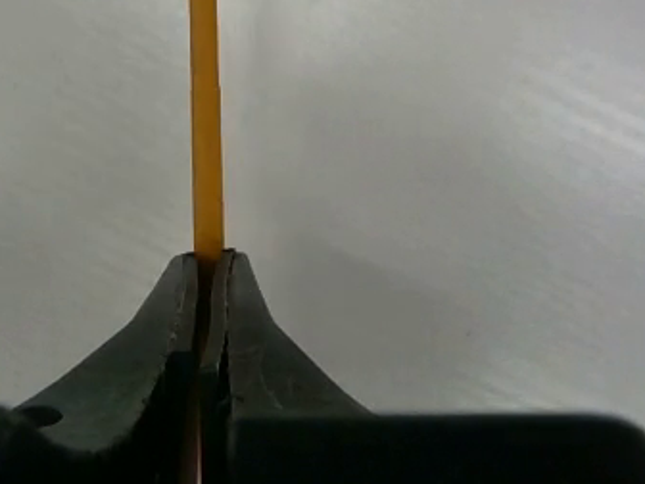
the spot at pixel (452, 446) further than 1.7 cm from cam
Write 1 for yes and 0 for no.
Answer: 1
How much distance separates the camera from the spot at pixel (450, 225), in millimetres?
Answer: 190 mm.
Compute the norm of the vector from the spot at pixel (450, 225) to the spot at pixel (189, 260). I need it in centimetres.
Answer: 7.6 cm.
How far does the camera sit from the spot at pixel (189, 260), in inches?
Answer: 5.4 in.
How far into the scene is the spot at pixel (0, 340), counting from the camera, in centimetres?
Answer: 20.1 cm.
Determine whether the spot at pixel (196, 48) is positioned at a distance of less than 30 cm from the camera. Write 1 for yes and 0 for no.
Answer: 1
